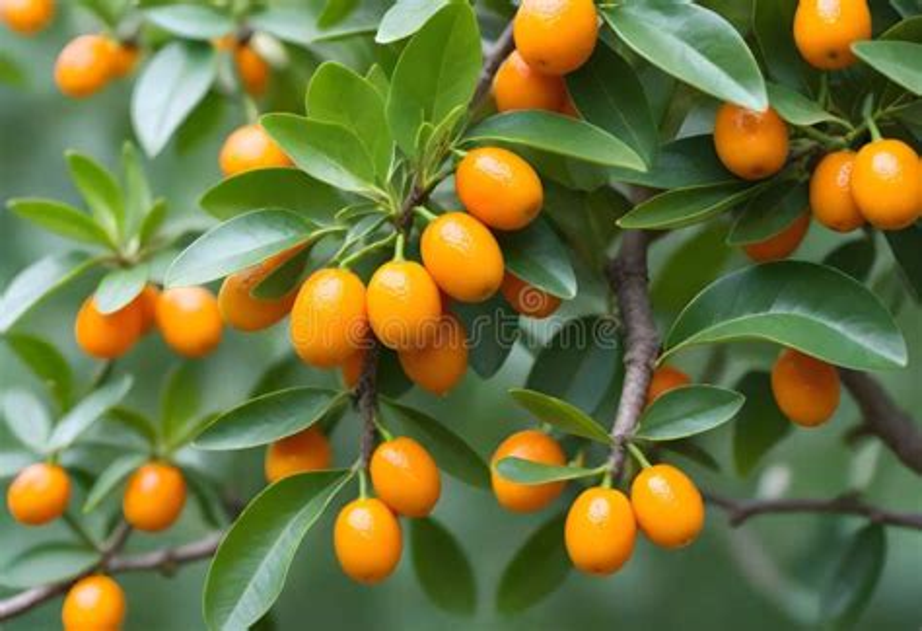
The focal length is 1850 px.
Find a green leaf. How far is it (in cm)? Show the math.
Pixel: (794, 316)
Opposite edges: (689, 304), (897, 328)
Span in the image = sqrt((897 - 689)^2 + (328 - 304)^2) = 209 px
Actual span ≈ 7.0 cm
Distance = focal length * actual span / span in the image = 1850 * 7.0 / 209 = 62.0 cm
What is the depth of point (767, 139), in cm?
61.4
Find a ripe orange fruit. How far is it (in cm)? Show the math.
Pixel: (329, 318)
Opposite edges: (319, 367), (339, 269)
Span in the image = sqrt((339 - 319)^2 + (367 - 269)^2) = 100 px
Actual span ≈ 3.3 cm
Distance = focal length * actual span / span in the image = 1850 * 3.3 / 100 = 61.0 cm
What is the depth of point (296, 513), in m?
0.659
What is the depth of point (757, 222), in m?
0.641
